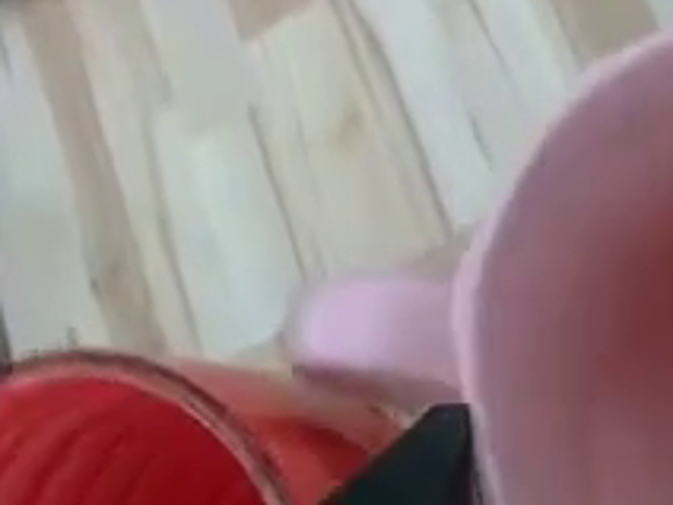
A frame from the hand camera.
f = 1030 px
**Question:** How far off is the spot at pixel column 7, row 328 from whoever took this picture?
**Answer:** The spot at pixel column 7, row 328 lies at roughly 45.7 centimetres from the camera.

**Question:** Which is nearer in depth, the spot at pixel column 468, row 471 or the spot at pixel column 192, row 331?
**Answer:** Between the spot at pixel column 468, row 471 and the spot at pixel column 192, row 331, the one closer to the camera is the spot at pixel column 468, row 471.

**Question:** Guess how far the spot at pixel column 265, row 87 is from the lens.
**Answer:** The distance between the lens and the spot at pixel column 265, row 87 is 40.8 centimetres.

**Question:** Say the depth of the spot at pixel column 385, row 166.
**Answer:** The spot at pixel column 385, row 166 appears at a camera distance of 37.0 centimetres.

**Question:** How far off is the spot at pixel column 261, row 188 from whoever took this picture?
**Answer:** Seen from the camera, the spot at pixel column 261, row 188 lies at a depth of 40.1 centimetres.

